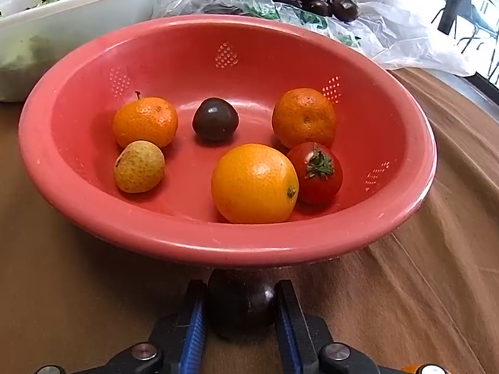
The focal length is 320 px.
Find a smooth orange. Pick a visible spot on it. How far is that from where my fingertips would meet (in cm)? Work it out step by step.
Where the fingertips would meet: at (239, 293), depth ≈ 13.1 cm
Smooth orange: at (253, 178), depth ≈ 12.8 cm
Forward = object depth - fingertip depth = 12.8 - 13.1 = -0.3 cm
Right of the fingertips ≈ 0.6 cm
Down from the fingertips ≈ -4.8 cm
Distance = √(forward² + right² + down²) = √((-0.3)² + 0.6² + (-4.8)²) = 4.8 cm
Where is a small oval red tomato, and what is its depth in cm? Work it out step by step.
Position in the image: (317, 166)
Edge pixels: (309, 142), (325, 204)
Size in pixels = √((325 - 309)² + (204 - 142)²) = 64 px
Real size ≈ 3.1 cm
Distance from the camera = focal length · real size / size in pixels = 320 · 3.1 / 64 = 15.5 cm
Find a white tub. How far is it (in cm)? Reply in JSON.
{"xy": [5, 53], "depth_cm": 15.9}
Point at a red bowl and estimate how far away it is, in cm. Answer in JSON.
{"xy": [187, 60], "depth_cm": 20.0}
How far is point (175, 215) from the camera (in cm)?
15.3
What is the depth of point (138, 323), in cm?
11.8
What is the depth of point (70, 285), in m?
0.124
